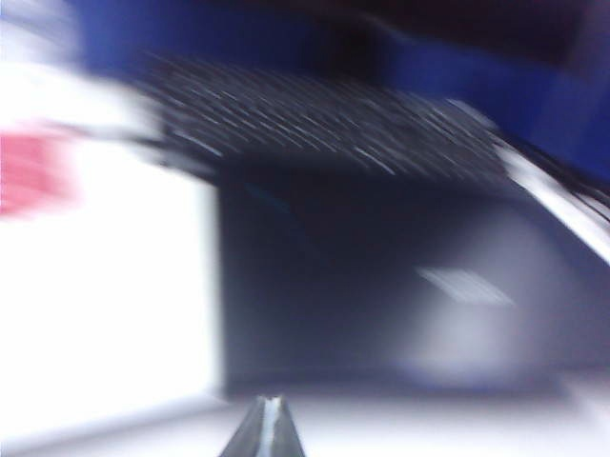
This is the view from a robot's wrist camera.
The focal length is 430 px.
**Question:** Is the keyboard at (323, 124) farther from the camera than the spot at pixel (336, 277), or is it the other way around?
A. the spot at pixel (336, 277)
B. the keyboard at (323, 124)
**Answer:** B. the keyboard at (323, 124)

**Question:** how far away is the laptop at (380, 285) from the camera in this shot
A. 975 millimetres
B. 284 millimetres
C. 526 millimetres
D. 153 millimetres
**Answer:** B. 284 millimetres

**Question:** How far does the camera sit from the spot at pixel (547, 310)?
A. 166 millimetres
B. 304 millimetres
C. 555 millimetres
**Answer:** B. 304 millimetres

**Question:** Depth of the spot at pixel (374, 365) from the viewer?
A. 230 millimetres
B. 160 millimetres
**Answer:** A. 230 millimetres

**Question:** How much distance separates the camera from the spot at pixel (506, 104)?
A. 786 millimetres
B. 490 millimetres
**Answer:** A. 786 millimetres

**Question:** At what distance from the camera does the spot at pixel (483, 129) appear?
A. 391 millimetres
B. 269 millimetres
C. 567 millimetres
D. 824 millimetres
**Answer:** C. 567 millimetres

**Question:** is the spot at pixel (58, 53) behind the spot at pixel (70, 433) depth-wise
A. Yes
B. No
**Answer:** A. Yes

